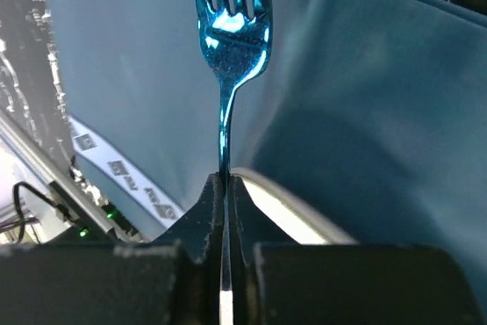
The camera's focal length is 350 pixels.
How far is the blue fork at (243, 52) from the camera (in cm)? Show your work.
Physical span ≈ 2.1 cm
Edge pixels: (205, 59), (270, 48)
Span in the image = √((270 − 205)² + (59 − 48)²) = 66 px
Depth = focal length × physical span ÷ span in the image = 350 × 2.1 ÷ 66 = 11.1 cm
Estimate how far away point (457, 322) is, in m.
0.029
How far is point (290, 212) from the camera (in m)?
0.137
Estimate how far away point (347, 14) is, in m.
0.114
